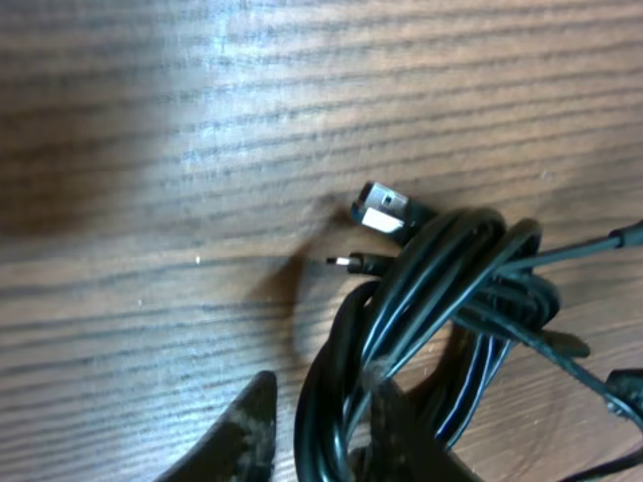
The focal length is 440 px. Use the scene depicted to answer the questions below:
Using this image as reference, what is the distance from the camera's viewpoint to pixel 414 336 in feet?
0.405

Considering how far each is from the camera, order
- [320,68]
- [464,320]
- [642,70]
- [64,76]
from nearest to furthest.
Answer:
[64,76] → [320,68] → [464,320] → [642,70]

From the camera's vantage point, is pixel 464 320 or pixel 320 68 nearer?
pixel 320 68

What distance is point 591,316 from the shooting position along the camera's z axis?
213mm

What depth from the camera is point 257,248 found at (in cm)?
13.1

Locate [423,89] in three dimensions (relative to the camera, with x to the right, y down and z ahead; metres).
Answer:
(0.033, -0.048, 0.138)

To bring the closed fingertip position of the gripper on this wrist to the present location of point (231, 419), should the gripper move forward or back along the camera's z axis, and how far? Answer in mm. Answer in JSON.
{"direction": "back", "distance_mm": 25}

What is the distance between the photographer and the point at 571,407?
23.0 centimetres

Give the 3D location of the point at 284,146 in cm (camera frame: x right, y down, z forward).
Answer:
(-1.1, -2.7, 12.5)

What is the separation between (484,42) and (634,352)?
0.204 metres

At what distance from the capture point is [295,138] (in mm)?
126

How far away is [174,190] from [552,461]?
0.817 ft

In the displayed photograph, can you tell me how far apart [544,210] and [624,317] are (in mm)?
101

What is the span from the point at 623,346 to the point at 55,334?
0.266 m

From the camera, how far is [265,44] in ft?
0.377

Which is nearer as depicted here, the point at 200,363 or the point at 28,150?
the point at 28,150

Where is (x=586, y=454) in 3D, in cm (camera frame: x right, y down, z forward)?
(15.7, 12.7, 25.2)

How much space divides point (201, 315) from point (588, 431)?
9.40 inches

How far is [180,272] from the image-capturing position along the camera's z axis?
0.124m

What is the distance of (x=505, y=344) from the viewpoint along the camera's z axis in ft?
0.538

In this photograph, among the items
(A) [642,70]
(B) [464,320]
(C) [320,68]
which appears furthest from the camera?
(A) [642,70]

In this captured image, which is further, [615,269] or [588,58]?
[615,269]

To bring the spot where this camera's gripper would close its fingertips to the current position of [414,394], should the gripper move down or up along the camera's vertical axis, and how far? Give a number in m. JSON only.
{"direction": "down", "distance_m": 0.029}

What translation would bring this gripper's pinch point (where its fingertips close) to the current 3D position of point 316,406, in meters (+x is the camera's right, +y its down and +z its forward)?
(-0.002, 0.010, 0.021)

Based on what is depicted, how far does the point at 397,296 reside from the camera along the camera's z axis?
0.400ft

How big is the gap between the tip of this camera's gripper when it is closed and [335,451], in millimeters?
27

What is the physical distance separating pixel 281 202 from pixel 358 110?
3.6 centimetres
